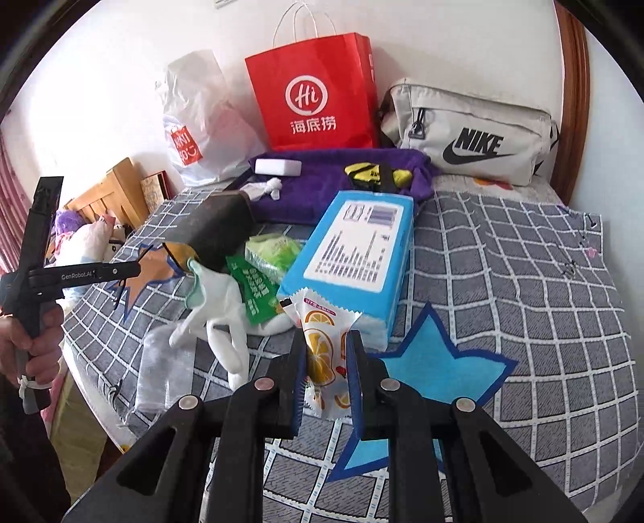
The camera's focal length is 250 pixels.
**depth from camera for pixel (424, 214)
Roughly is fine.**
roughly 32 cm

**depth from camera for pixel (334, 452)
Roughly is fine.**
roughly 15 cm

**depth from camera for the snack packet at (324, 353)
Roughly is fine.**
roughly 11 cm

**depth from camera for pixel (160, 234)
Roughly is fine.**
roughly 43 cm

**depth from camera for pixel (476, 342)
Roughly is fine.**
roughly 18 cm

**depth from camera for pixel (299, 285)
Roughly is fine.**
roughly 20 cm

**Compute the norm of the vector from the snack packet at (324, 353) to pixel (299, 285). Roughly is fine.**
roughly 9 cm

